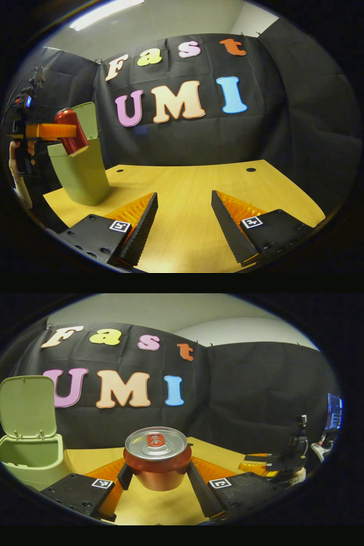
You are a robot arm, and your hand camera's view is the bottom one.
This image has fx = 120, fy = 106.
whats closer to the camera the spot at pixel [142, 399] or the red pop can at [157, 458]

The red pop can at [157, 458].

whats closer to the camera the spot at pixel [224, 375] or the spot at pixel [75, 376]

The spot at pixel [75, 376].

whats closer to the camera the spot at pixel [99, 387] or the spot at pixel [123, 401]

The spot at pixel [99, 387].

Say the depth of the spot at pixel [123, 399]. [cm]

65 centimeters.

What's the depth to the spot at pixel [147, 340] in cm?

73 centimeters.

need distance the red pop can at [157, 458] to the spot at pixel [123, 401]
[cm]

66 centimeters.

